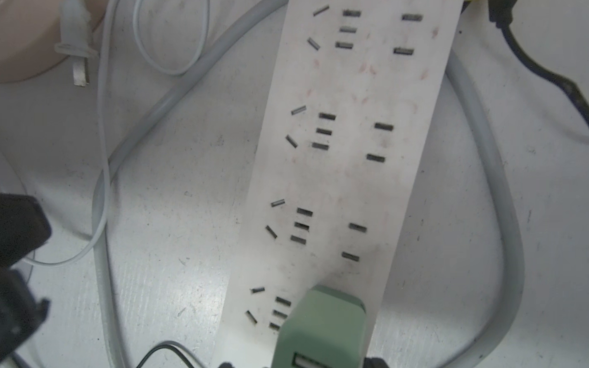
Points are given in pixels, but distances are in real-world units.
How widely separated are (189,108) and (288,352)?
5.66 inches

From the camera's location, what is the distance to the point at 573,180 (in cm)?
15.4

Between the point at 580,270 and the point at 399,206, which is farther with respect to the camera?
the point at 580,270

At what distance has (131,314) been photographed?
16.7cm

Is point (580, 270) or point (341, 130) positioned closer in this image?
point (341, 130)

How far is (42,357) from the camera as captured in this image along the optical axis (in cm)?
17.1

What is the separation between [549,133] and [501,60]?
42 mm

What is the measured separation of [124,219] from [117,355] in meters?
0.083

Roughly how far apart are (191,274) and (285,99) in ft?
0.372

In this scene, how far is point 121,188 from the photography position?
17.3cm

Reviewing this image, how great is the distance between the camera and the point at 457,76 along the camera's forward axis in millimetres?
159

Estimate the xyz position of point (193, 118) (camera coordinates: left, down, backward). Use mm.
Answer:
(64, -38, -171)

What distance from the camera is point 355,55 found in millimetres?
128

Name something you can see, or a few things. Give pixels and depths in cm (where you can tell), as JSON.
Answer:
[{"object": "white power strip", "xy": [355, 147], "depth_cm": 12.5}, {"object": "green USB adapter", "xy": [321, 331]}]

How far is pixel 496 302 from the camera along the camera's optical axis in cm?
15.4

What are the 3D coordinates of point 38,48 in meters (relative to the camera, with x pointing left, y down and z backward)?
(0.164, -0.081, -0.166)

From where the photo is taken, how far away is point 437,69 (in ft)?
0.396
